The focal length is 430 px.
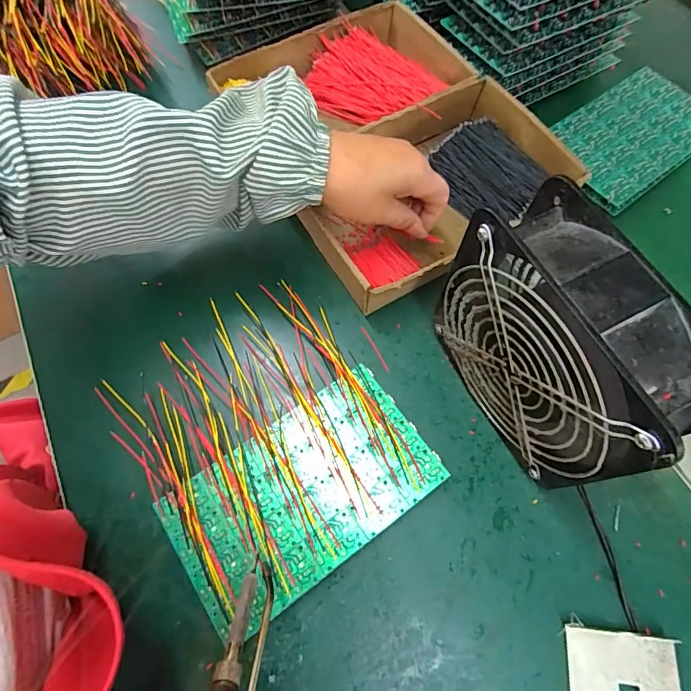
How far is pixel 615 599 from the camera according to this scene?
28.9cm

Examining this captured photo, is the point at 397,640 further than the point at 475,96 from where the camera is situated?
No

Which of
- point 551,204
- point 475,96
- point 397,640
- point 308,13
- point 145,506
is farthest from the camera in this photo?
point 308,13

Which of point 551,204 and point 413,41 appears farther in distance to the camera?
point 413,41

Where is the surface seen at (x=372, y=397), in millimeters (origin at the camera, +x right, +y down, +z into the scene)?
(20, 39, 326)

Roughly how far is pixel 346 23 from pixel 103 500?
504mm

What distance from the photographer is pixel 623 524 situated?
307 millimetres

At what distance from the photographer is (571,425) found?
236 mm

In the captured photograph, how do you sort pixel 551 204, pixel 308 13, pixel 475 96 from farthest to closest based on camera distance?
pixel 308 13
pixel 475 96
pixel 551 204

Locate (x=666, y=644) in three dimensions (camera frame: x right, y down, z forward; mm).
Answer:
(197, 184, 272)

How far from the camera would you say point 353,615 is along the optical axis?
0.285 meters

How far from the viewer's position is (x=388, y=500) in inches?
11.71

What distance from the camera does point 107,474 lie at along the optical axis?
31.8 cm

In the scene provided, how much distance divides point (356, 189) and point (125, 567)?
0.302 meters

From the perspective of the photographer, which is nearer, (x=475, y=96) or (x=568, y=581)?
(x=568, y=581)

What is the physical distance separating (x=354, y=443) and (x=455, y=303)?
0.121 metres

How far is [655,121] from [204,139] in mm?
447

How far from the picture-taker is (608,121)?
0.437 m

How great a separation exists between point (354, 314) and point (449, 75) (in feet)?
0.911

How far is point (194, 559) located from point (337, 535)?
0.094 m

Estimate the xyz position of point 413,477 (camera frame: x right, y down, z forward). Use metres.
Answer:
(0.047, 0.091, 0.303)

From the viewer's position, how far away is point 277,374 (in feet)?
1.113

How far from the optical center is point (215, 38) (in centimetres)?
47.4
